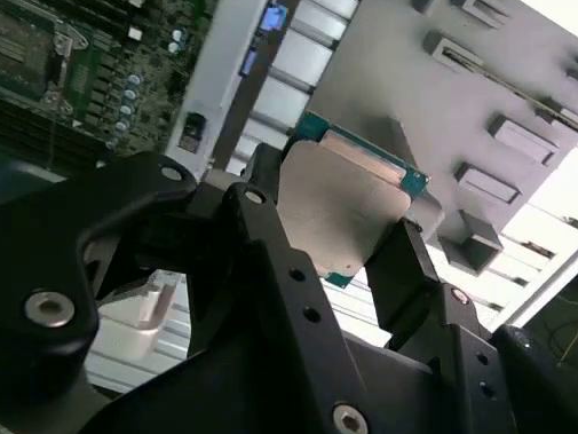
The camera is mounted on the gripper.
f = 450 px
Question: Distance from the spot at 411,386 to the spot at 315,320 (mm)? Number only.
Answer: 24

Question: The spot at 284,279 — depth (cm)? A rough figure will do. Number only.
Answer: 8

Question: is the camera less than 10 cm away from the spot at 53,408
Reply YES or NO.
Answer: YES.

